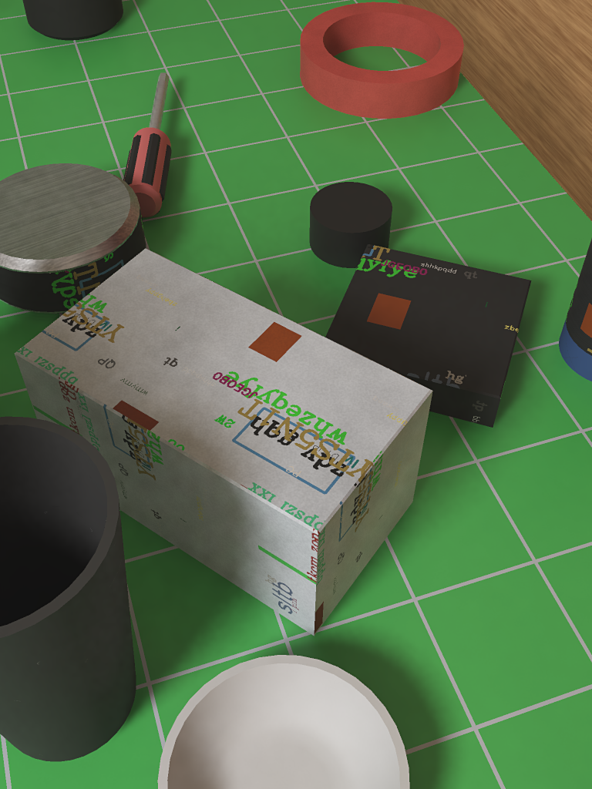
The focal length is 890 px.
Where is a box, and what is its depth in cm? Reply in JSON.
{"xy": [234, 430], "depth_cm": 30.3}
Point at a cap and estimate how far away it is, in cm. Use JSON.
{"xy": [348, 222], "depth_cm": 45.3}
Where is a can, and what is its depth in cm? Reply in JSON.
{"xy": [64, 234], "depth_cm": 42.9}
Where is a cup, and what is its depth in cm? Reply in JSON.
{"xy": [88, 624], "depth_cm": 23.4}
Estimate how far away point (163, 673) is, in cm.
32.2
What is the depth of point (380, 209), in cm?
46.0
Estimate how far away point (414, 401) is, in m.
0.31
